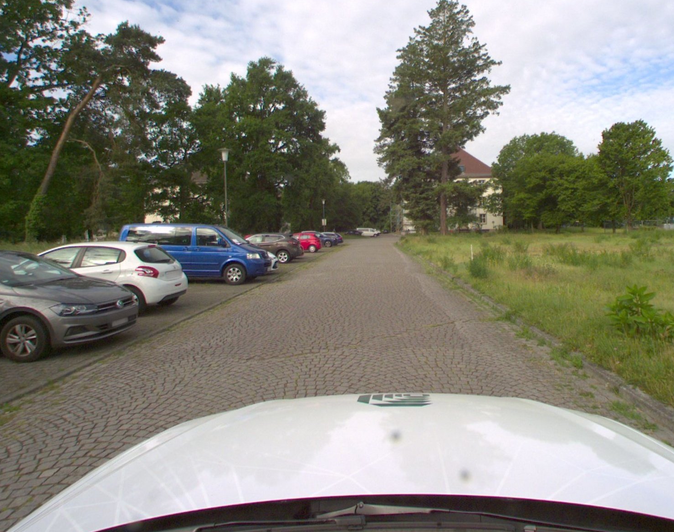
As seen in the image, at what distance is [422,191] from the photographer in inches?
2126

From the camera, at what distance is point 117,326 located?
7.13 m

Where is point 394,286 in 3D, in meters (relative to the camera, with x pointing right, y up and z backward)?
(1.61, -0.53, -11.91)

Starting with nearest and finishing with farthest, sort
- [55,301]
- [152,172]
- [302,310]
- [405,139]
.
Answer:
1. [55,301]
2. [302,310]
3. [152,172]
4. [405,139]

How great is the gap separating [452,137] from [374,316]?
44737mm

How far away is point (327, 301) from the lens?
9.85 meters

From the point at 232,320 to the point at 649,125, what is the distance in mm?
47436

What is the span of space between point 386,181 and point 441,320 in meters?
53.0

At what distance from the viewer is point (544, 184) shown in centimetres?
5443

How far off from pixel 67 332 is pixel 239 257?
8154mm

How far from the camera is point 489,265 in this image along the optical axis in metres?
13.2

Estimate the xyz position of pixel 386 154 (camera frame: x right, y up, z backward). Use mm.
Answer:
(6324, 13491, -53124)

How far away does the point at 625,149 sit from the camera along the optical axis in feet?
126

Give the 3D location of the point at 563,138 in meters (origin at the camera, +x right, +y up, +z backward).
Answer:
(38.96, 21.46, -69.91)

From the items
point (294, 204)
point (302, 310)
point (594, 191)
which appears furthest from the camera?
point (294, 204)

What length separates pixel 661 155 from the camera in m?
37.2

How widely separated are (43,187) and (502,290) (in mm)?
39668

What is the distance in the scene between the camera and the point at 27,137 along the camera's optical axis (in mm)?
38913

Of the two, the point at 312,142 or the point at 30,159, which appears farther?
the point at 312,142

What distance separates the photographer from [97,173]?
39005mm

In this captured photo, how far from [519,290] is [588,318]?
3.08 meters

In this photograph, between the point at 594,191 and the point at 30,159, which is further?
the point at 594,191
